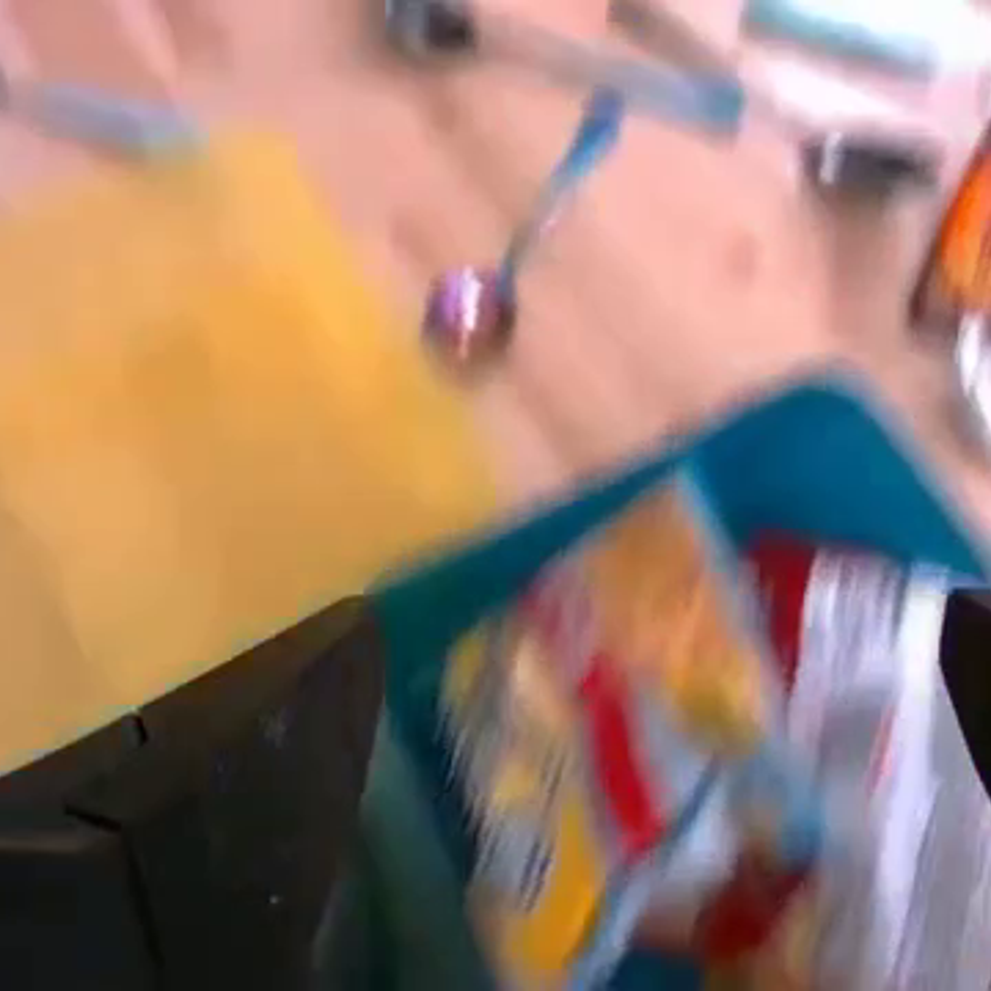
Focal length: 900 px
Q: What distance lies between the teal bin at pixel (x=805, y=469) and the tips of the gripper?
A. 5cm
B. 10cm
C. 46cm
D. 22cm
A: D
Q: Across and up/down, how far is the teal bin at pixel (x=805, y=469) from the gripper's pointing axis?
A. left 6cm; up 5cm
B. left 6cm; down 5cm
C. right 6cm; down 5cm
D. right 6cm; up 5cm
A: C
